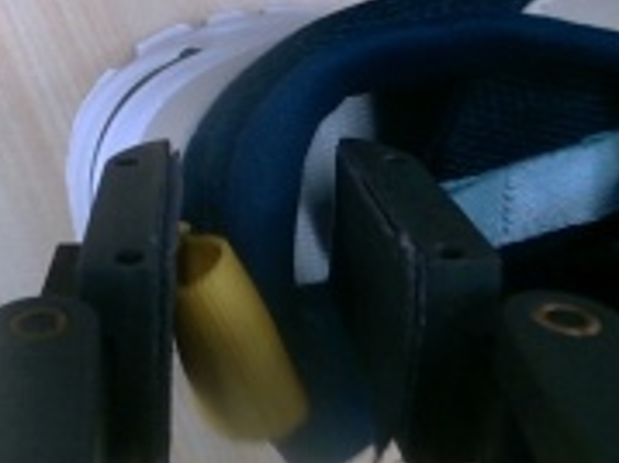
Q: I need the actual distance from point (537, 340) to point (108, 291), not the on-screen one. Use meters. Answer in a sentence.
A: Point (537, 340) and point (108, 291) are 0.040 m apart.
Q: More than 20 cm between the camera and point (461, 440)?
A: No.
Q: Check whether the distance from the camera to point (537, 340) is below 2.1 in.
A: No.
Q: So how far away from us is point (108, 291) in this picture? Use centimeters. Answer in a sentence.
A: The camera is separated from point (108, 291) by 7.5 cm.
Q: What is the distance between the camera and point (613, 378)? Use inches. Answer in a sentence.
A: In camera coordinates, point (613, 378) has a depth of 2.6 in.
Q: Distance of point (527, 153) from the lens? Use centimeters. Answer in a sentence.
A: The camera is separated from point (527, 153) by 11.8 cm.
